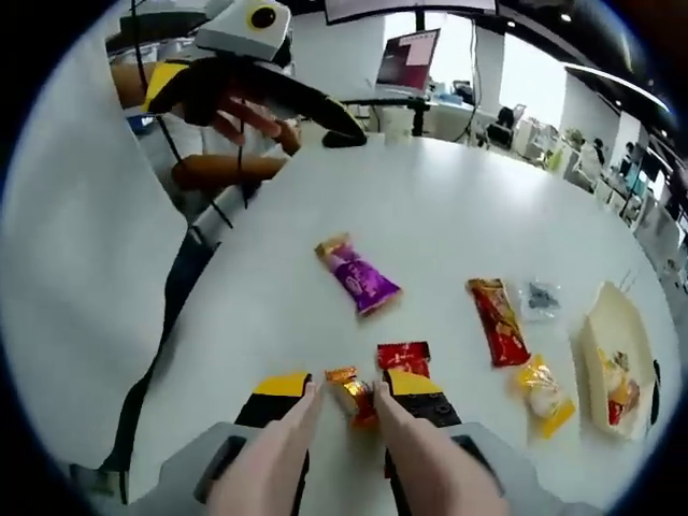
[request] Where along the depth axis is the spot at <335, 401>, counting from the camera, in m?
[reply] approx. 0.131m
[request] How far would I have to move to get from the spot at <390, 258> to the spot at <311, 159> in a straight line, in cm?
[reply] approx. 28.4cm
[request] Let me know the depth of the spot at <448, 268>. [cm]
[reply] approx. 20.6cm
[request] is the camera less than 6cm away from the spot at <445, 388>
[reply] no
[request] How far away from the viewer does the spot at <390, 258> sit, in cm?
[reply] approx. 21.5cm
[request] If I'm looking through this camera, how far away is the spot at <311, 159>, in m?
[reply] approx. 0.391m
